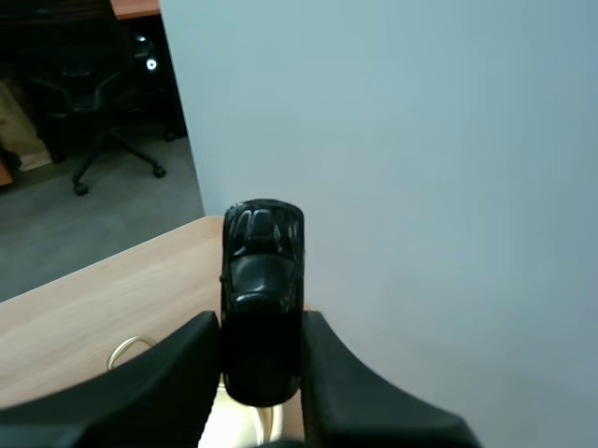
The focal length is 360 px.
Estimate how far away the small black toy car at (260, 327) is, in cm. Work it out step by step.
Real span ≈ 6.7 cm
Endpoints: (259, 406), (263, 199)
Apparent span = √((263 − 259)² + (406 − 199)²) = 207 px
Depth = focal length × real span ÷ apparent span = 360 × 6.7 ÷ 207 = 11.7 cm
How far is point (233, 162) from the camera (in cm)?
53.9
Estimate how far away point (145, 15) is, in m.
1.88
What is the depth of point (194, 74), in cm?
52.2
